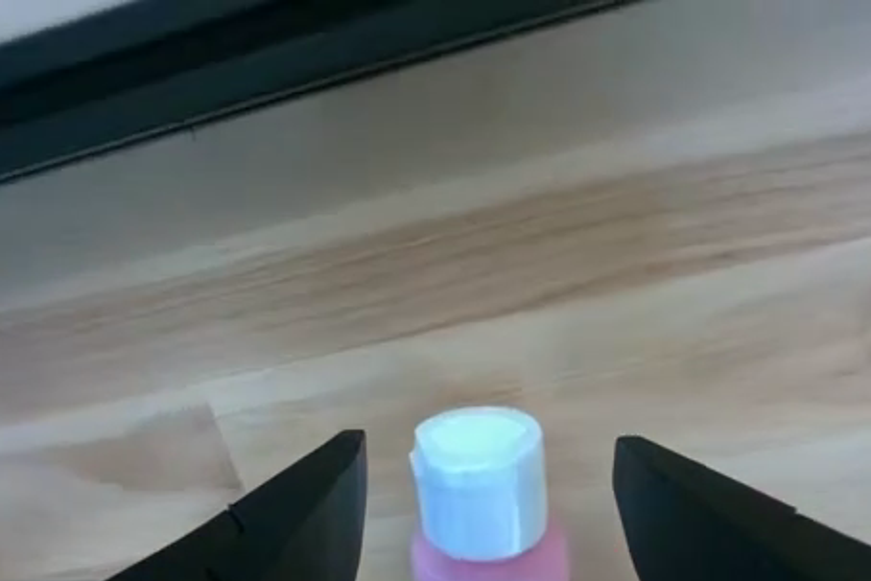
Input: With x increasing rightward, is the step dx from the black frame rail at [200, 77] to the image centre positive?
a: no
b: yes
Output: b: yes
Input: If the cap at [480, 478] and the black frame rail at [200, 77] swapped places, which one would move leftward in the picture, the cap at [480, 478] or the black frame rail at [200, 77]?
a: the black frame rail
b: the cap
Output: b: the cap
